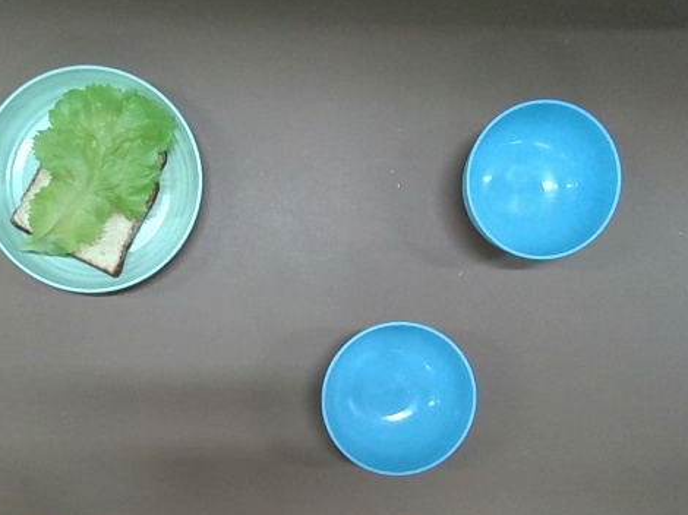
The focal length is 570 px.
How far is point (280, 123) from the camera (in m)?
0.524
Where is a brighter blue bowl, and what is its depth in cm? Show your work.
Location: (542, 180)
Edge pixels: (517, 255), (568, 103)
Size in pixels = √((568 − 517)² + (255 − 103)²) = 160 px
Real size ≈ 13.2 cm
Depth = focal length × real size ÷ size in pixels = 570 × 13.2 ÷ 160 = 47.0 cm
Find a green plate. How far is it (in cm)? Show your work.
Location: (9, 166)
Edge pixels: (8, 98), (169, 260)
Size in pixels = √((169 − 8)² + (260 − 98)²) = 228 px
Real size ≈ 20.1 cm
Depth = focal length × real size ÷ size in pixels = 570 × 20.1 ÷ 228 = 50.2 cm
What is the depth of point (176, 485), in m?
0.545
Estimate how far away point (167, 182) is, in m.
0.521
